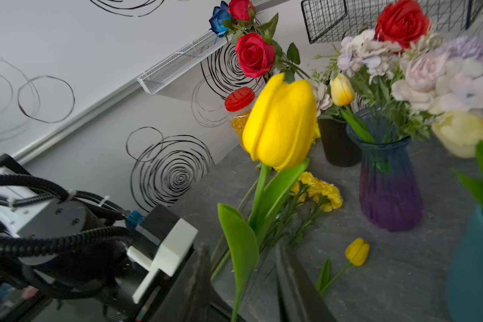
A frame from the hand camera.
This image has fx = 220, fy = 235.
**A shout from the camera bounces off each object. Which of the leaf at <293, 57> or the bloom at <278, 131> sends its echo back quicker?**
the bloom

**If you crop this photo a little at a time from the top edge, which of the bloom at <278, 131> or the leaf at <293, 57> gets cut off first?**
the leaf

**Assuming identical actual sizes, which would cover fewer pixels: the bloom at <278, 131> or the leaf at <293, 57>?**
the leaf

